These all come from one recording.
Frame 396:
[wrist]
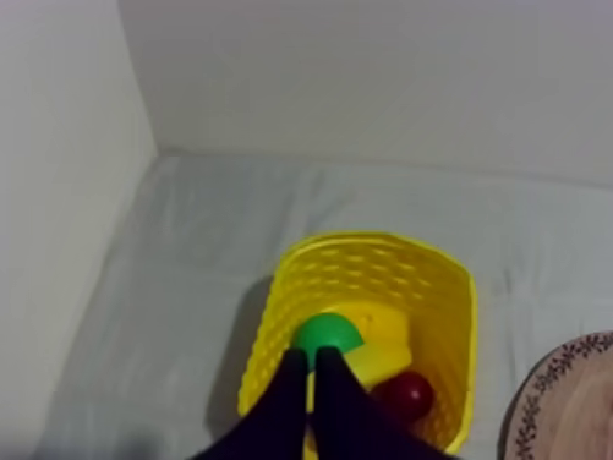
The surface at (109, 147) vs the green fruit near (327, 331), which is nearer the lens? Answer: The green fruit near (327, 331).
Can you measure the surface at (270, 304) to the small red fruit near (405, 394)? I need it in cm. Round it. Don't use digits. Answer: Fifteen centimetres.
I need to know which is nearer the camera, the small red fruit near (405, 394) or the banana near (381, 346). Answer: The small red fruit.
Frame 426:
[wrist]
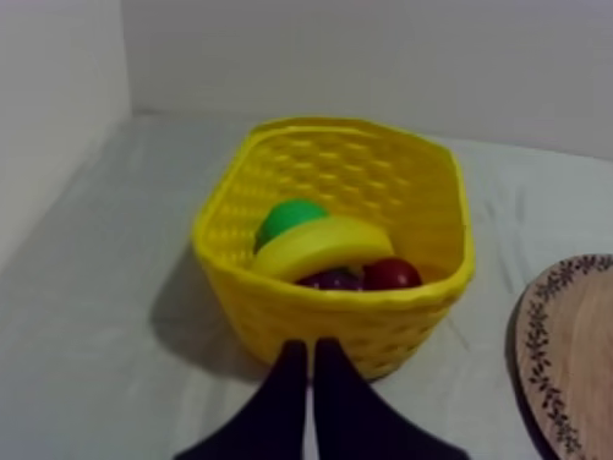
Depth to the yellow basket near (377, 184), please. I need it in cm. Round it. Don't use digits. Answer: Forty-five centimetres.
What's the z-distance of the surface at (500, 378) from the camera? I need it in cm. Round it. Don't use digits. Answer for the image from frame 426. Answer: Thirty-three centimetres.
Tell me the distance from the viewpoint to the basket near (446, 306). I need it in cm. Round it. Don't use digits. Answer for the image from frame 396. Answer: Forty-six centimetres.
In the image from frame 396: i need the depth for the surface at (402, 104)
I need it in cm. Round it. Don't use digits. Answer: Sixty centimetres.
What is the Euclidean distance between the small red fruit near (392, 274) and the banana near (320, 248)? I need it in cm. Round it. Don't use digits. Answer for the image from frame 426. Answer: Six centimetres.
